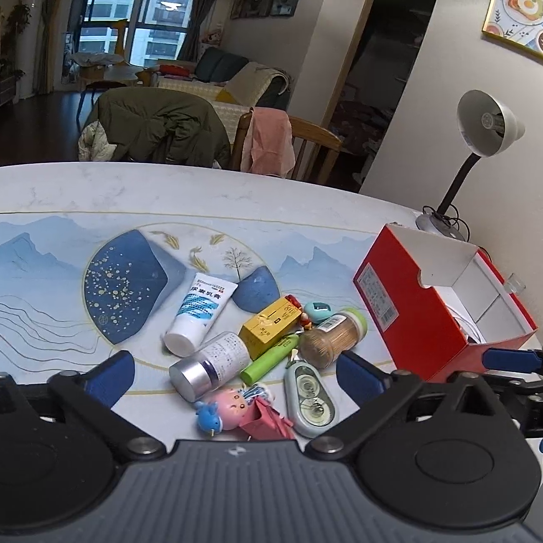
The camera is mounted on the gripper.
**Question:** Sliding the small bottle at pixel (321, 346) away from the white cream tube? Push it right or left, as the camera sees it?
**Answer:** Right

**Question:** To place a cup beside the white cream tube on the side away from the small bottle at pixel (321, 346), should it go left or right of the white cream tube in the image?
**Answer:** Left

